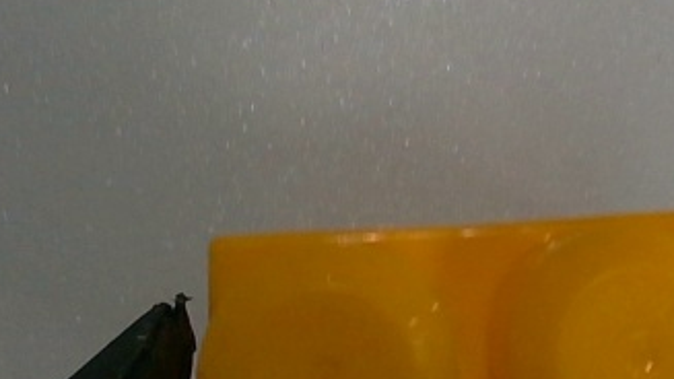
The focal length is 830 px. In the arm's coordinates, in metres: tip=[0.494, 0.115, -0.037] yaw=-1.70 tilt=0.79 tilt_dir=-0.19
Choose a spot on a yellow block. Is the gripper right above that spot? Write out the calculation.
Yellow block: pixel (380, 361)
Going straight down, the gripper lands at: (500, 290)
Gap right in the image ≈ -0.015 m
Gap up in the image ≈ -0.008 m
Image right, in the arm's axes = (cos(yaw), sin(yaw)) = (cos(-1.70), sin(-1.70)) = (-0.129, -0.992)
Image up, in the arm's axes = (-sin(yaw), cos(yaw)) = (0.992, -0.129)
Move = gap right × image right + gap up × image up = -0.015 × (-0.129, -0.992) + (-0.008) × (0.992, -0.129) = (-0.006, 0.016) m
New position = tip + move = (0.494, 0.115) + (-0.006, 0.016) = (0.488, 0.131) m
Distance to move = √((-0.006)² + 0.016²) = 0.017 m
Lined up (within 0.02 m)? 0.017 < 0.02, so yes
